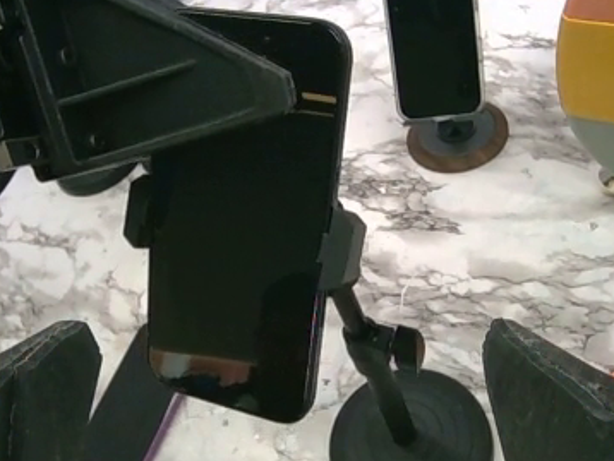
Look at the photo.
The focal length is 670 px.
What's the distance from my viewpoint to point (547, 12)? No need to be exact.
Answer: Somewhere near 28 inches.
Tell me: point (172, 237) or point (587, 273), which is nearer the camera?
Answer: I'd say point (172, 237).
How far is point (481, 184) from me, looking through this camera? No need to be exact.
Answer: It's 23 inches away.
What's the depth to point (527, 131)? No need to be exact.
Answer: It's roughly 24 inches from the lens.
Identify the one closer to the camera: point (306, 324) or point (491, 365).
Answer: It looks like point (491, 365) is nearer.
